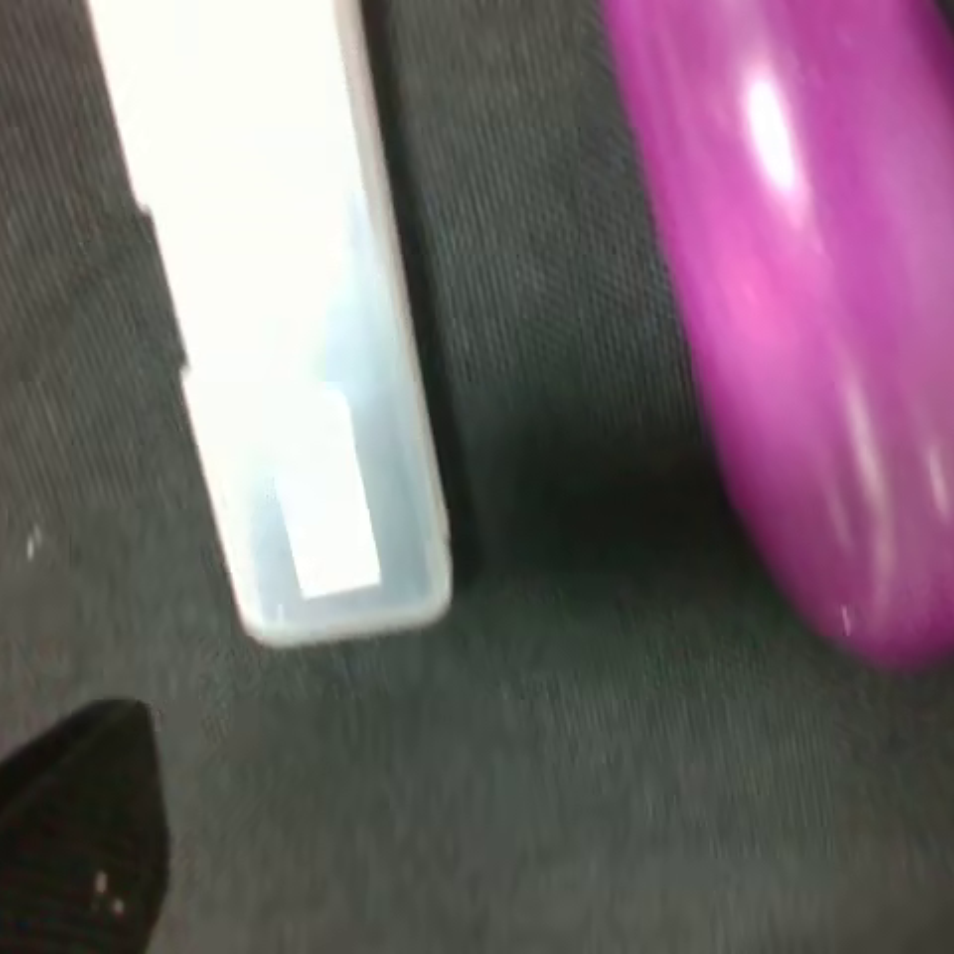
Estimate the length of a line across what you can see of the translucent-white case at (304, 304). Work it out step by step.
True size: about 3.3 cm
Endpoints: (179, 326), (405, 288)
Size in pixels = sqrt((405 - 179)^2 + (326 - 288)^2) = 229 px
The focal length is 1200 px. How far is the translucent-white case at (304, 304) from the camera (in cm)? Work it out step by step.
Depth = focal length * true size / size in pixels = 1200 * 3.3 / 229 = 17.3 cm
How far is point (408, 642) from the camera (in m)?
0.213
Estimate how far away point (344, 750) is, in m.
0.220
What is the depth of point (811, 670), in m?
0.225
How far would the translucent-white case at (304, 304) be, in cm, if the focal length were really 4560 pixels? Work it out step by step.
Depth = focal length * true size / size in pixels = 4560 * 3.3 / 229 = 65.7 cm
